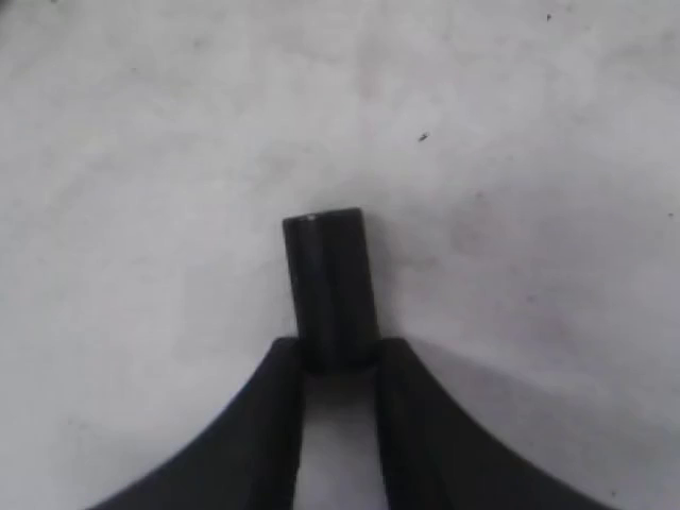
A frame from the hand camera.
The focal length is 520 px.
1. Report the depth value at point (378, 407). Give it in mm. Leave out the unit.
111
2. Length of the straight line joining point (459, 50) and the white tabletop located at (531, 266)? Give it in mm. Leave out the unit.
49
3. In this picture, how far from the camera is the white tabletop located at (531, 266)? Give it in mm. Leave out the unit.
113
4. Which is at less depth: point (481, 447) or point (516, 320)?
point (481, 447)
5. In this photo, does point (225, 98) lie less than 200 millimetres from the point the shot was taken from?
yep
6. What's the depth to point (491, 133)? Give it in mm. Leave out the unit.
112
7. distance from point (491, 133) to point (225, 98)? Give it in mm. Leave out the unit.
58
